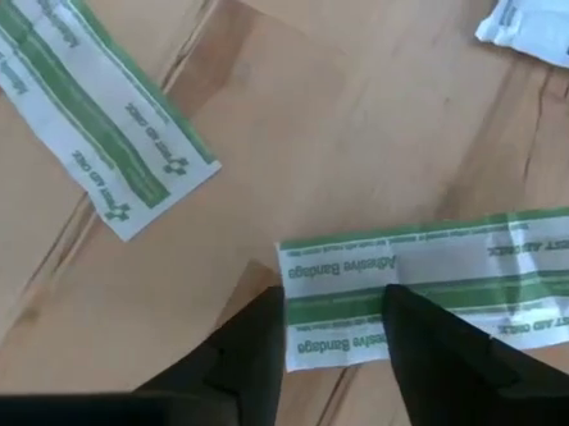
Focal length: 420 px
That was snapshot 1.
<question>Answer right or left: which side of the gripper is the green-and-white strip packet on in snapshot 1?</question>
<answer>right</answer>
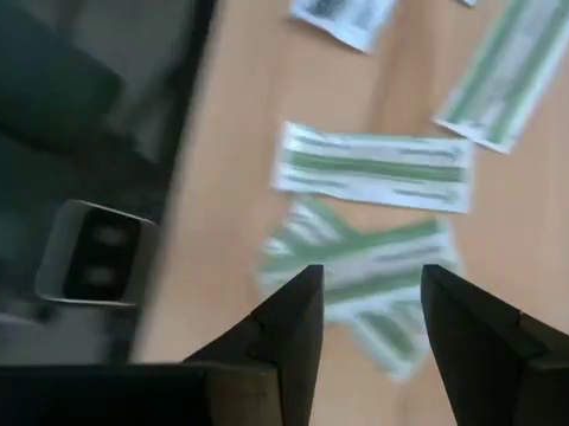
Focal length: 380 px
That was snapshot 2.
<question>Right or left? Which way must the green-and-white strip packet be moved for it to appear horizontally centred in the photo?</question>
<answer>left</answer>
